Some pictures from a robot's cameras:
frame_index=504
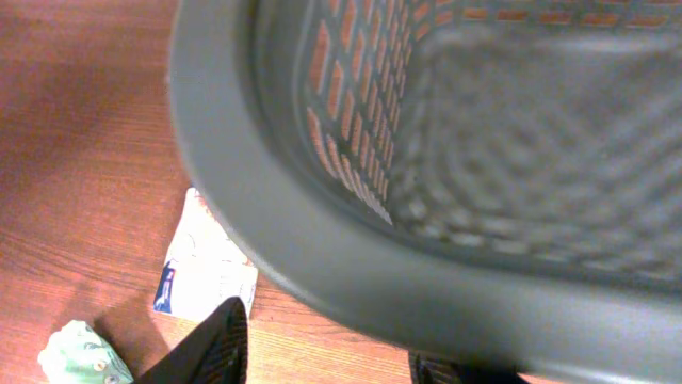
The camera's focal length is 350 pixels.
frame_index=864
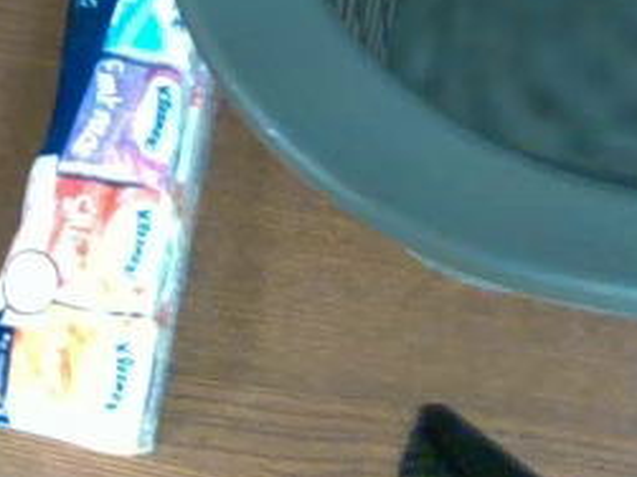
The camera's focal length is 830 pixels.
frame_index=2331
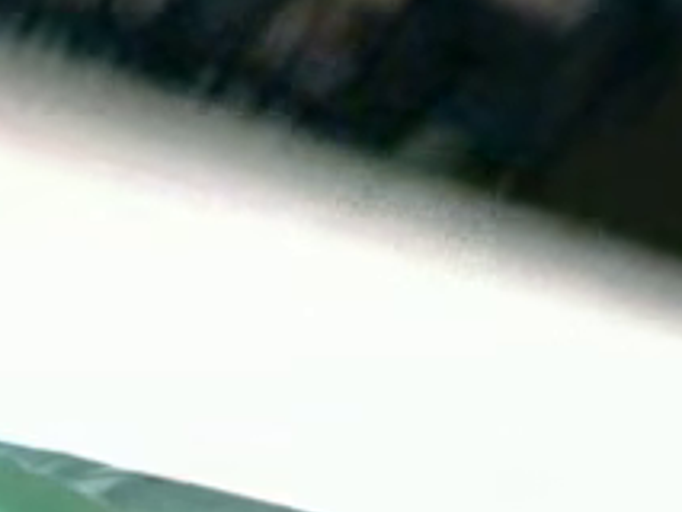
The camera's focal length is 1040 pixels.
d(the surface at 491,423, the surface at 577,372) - 3.3 cm
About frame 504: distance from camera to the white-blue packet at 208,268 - 30.1 cm
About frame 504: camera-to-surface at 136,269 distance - 37.4 cm
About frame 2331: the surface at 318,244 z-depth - 34.4 cm
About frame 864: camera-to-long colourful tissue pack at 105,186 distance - 33.9 cm
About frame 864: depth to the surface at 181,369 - 38.2 cm
